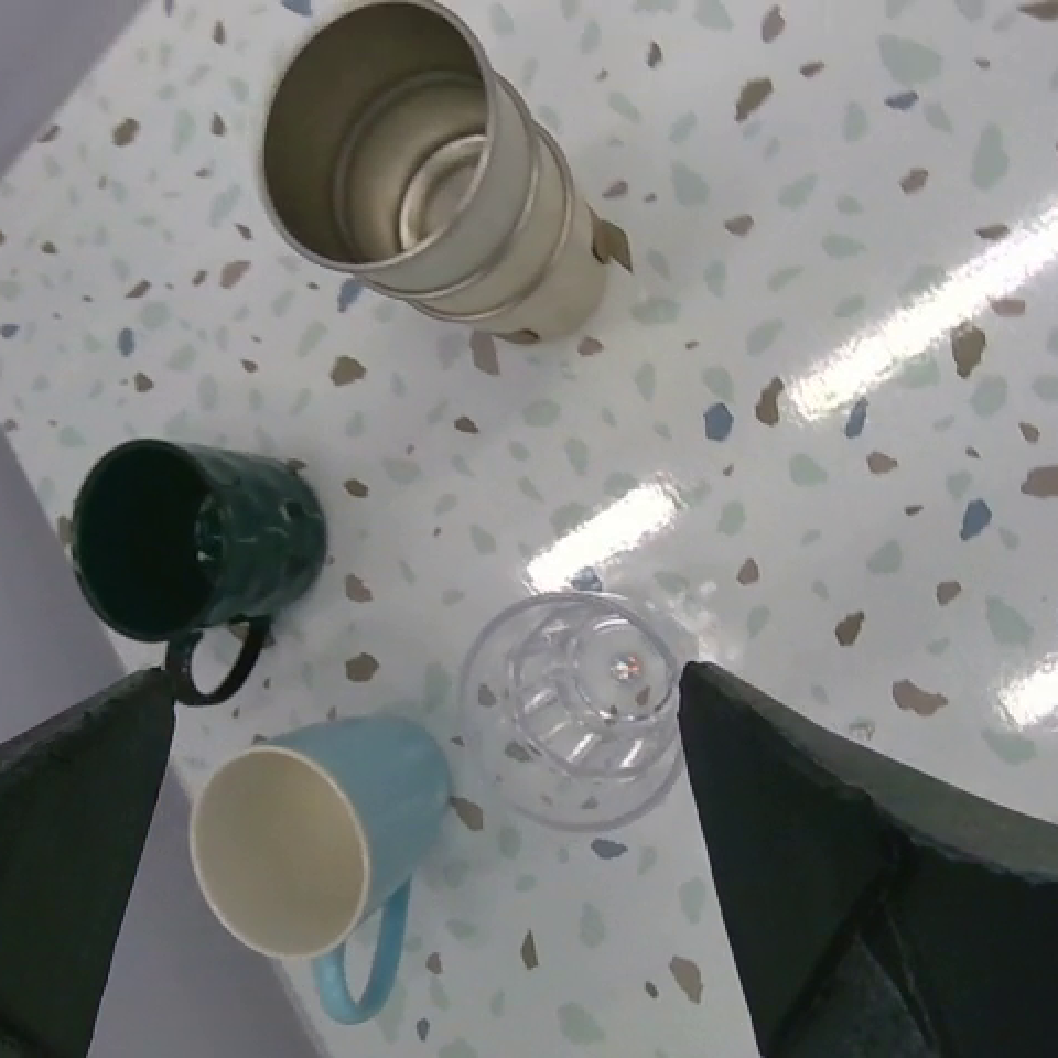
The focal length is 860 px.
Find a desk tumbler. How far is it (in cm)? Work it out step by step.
Location: (576, 706)
Edges: (569, 591), (569, 829)
Apparent size = 829 - 591 = 238 px
Actual size ≈ 10.8 cm
Distance from the camera = focal length · actual size / apparent size = 860 · 10.8 / 238 = 39.0 cm
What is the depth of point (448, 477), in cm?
40.8
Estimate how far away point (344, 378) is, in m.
0.428
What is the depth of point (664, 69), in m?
0.365
